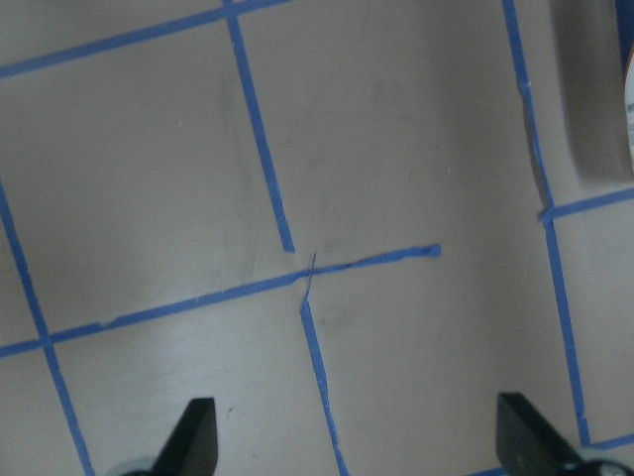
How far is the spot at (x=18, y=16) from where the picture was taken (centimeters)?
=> 39.6 centimeters from the camera.
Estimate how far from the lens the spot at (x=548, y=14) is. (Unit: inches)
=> 15.9 inches, roughly.
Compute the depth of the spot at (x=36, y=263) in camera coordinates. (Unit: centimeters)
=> The spot at (x=36, y=263) sits about 42.5 centimeters away.
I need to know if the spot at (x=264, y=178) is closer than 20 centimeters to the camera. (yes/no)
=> No
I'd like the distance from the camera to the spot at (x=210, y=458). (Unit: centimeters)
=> About 13.7 centimeters from the camera.
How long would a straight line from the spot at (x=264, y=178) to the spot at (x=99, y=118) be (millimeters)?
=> Around 154 millimeters, point to point.
